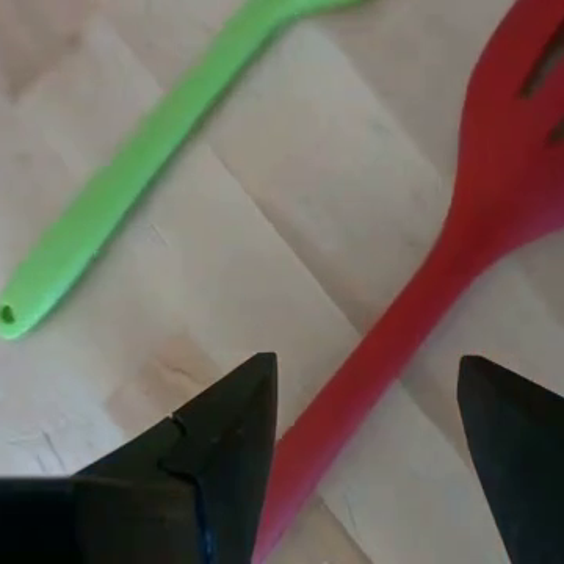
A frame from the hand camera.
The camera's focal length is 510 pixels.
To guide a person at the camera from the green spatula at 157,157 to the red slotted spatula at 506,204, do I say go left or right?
right
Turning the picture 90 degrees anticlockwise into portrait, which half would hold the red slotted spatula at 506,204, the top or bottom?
top
